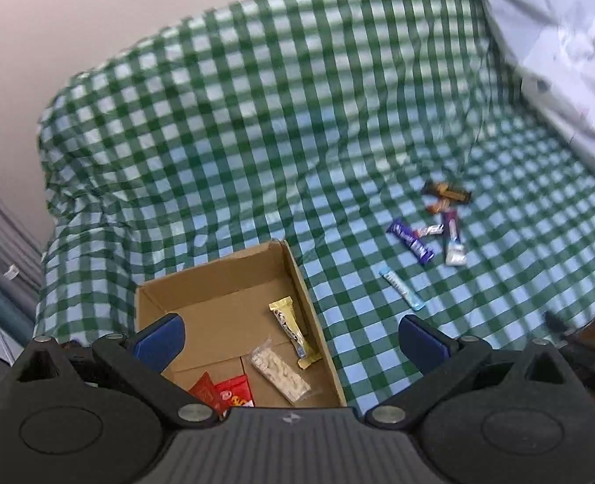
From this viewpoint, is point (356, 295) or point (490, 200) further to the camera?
point (490, 200)

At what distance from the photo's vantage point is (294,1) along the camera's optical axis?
0.585m

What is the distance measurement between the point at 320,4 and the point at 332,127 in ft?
0.999

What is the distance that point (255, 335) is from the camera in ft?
1.843

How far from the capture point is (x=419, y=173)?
2.470 ft

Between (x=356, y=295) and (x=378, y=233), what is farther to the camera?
(x=378, y=233)

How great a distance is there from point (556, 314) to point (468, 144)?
0.484 metres

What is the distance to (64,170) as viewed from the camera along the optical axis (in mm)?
630

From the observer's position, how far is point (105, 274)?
0.588m

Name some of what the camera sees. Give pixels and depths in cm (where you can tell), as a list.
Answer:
- crumpled pale grey sheet (568, 52)
- light blue stick (403, 287): 59.4 cm
- dark bar (447, 190): 69.3 cm
- purple bar (411, 240): 63.6 cm
- cardboard box (303, 296): 51.0 cm
- green checked bedspread (259, 119): 70.8 cm

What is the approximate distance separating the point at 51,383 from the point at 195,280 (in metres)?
0.528

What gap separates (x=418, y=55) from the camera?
70.4 centimetres

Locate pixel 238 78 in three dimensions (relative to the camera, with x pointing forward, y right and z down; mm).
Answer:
(648, -128, -356)

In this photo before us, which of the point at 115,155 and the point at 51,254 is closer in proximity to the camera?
the point at 51,254

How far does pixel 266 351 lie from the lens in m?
0.514

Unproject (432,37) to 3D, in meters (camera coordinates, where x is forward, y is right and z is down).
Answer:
(0.686, 0.355, -0.533)

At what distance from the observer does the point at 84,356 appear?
0.080 metres

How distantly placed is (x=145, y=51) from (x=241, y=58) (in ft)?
0.711
